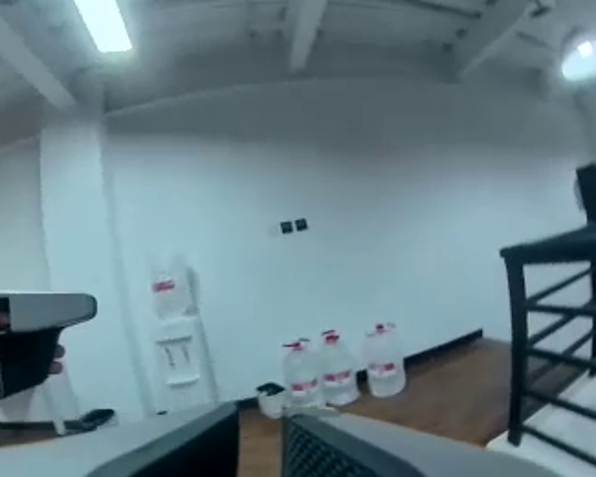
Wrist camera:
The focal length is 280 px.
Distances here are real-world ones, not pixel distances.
the point at [426, 283] → the point at [342, 276] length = 0.79 m
the point at [283, 72] depth estimate = 2.21 m
the point at [342, 276] z distance from camera = 2.17 m
the point at [452, 50] depth value = 2.48 m
the point at [22, 433] z-depth = 1.30 m
camera-to-point at [21, 421] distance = 1.37 m
